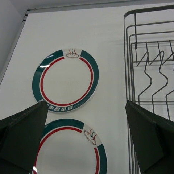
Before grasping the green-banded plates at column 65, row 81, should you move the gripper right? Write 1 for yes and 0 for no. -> 0
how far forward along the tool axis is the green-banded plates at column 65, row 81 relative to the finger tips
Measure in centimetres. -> 19.8 centimetres
